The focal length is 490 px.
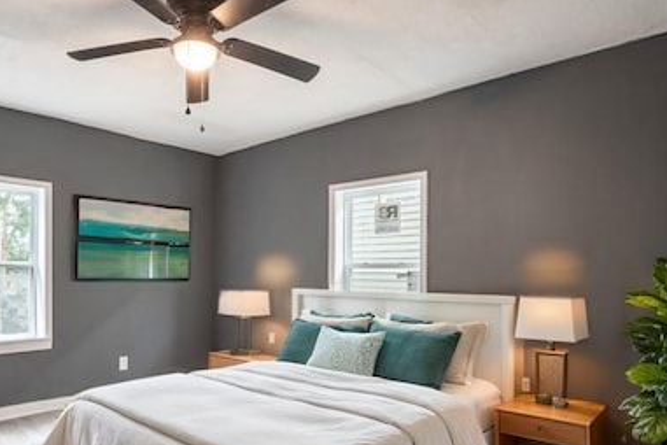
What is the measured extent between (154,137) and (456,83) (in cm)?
287

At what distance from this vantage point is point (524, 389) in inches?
139

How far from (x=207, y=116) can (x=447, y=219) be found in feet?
7.32

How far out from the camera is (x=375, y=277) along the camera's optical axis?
4.42 m

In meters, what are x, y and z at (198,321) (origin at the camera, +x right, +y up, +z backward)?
(-1.54, -1.13, -5.32)

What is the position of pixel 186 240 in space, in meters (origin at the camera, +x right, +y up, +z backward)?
(-1.65, -0.21, -5.25)

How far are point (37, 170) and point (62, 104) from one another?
0.65m

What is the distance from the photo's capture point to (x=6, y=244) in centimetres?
383

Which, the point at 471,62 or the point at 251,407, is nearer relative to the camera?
the point at 251,407

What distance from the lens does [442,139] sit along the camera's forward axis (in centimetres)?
411

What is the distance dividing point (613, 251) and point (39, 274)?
4341mm

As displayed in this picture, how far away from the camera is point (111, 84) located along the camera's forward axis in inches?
140

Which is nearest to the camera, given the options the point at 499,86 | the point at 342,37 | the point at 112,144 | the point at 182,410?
the point at 182,410

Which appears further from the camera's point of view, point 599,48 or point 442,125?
point 442,125

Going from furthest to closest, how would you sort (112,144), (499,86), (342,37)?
(112,144), (499,86), (342,37)

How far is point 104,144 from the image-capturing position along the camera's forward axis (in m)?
4.56

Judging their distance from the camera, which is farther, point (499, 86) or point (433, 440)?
point (499, 86)

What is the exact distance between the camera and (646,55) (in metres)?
3.38

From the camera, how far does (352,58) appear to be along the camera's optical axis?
11.2 ft

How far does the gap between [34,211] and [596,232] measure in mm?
4336

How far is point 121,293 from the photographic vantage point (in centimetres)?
457

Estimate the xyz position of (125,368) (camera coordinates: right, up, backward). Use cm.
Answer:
(-209, -146, -451)

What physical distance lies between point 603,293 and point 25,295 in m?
4.40
